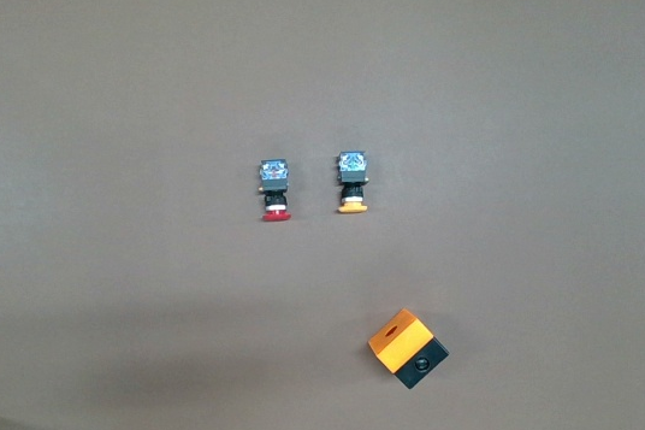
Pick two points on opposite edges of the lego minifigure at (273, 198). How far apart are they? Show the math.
True span ≈ 8.0 cm
Edges: (272, 159), (275, 220)
Span in pixels = √((275 − 272)² + (220 − 159)²) = 61 px
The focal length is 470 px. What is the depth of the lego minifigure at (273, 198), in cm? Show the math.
Distance from the camera = focal length × true span / span in pixels = 470 × 8.0 / 61 = 61.6 cm
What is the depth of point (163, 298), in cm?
66.0
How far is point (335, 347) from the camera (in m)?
0.67
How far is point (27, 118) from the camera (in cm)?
62.6
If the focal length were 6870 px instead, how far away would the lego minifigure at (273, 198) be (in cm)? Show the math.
Distance from the camera = focal length × true span / span in pixels = 6870 × 8.0 / 61 = 901.0 cm
